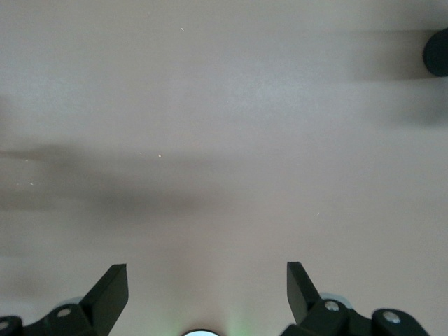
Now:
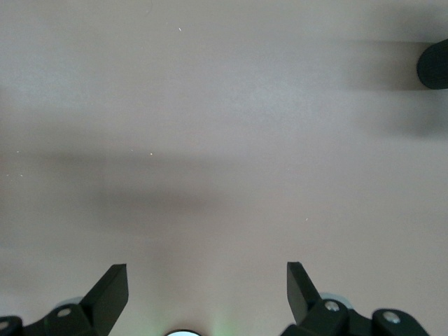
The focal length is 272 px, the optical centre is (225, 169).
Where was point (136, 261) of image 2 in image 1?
[149, 264]
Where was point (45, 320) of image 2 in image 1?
on the gripper
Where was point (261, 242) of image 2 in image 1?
[273, 239]
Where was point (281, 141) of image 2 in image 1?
[289, 137]
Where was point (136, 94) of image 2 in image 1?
[141, 97]
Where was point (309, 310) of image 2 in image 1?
on the gripper
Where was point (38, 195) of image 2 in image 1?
[49, 203]
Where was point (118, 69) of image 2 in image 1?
[123, 73]
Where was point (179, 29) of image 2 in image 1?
[182, 29]
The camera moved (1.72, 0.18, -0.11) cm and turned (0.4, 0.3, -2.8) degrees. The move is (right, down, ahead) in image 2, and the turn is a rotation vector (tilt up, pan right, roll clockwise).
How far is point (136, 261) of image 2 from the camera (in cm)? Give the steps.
In image 1: (149, 264)
Lens distortion: small
Without the rotation = (149, 264) rotated by (-0.4, -0.3, 2.8) degrees = (143, 262)
Shift in x = 143 - 136 = 7 px, too small to triangulate
Estimated depth ≈ 67.1 cm
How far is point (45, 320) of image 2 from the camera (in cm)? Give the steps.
In image 1: it moves with the camera, so can't triangulate
Estimated depth ≈ 9.9 cm
